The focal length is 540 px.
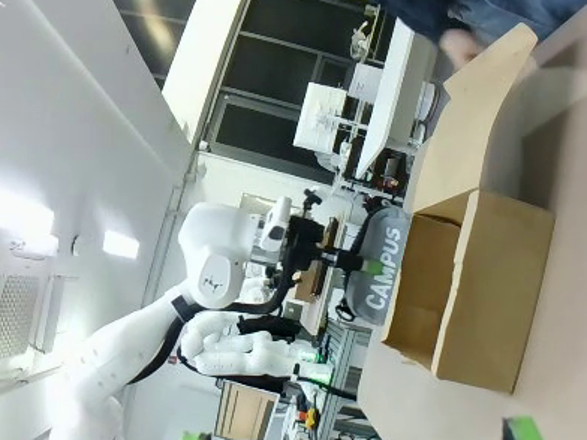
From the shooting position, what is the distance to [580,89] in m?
0.486

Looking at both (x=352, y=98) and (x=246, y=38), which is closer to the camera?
(x=352, y=98)

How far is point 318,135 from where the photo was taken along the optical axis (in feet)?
16.624

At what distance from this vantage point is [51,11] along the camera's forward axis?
258.2cm

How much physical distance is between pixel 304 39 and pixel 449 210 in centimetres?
613.1

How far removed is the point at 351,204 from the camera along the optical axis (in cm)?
568.9

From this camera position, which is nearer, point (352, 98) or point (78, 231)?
point (78, 231)

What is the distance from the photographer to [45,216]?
3085mm

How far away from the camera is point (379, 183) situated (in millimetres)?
5074

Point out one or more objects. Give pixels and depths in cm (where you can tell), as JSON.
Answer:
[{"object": "pouch", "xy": [378, 295]}, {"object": "box", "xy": [470, 283], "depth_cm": 47.4}]

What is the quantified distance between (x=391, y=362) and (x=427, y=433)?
0.293 m

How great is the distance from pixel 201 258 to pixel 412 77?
1288 millimetres

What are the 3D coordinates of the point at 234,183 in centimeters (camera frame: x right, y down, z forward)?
(-66.1, -41.4, 601.9)

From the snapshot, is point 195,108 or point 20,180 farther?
point 195,108

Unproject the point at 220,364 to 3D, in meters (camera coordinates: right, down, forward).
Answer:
(-0.317, 0.613, 2.249)

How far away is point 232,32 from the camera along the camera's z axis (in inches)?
246.99

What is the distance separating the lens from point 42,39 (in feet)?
8.539

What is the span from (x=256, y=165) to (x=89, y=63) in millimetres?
3021
